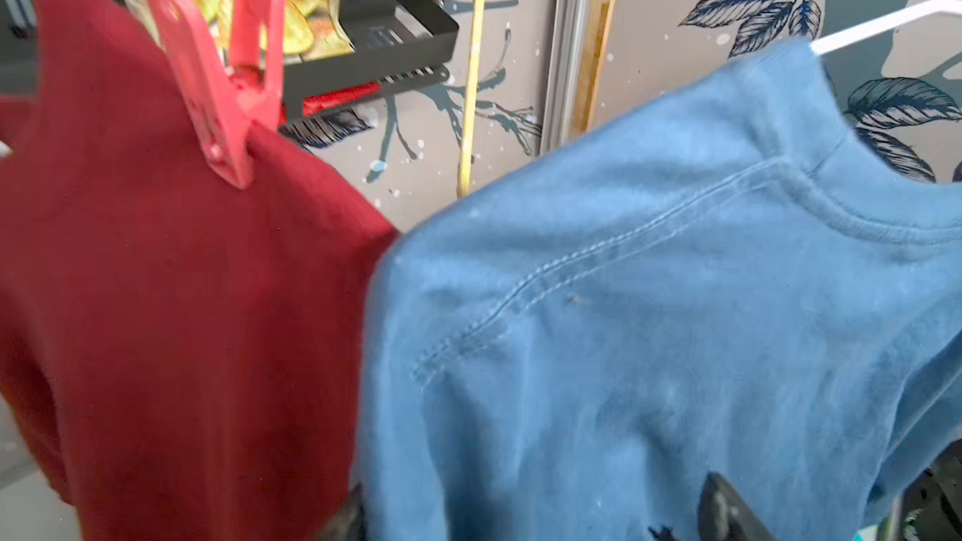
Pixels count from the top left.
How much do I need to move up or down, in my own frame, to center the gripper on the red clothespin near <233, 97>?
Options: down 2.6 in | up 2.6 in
up 2.6 in
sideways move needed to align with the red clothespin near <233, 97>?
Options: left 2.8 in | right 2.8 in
left 2.8 in
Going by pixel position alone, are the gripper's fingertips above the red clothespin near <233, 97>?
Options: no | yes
no
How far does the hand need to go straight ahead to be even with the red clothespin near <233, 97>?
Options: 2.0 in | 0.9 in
2.0 in
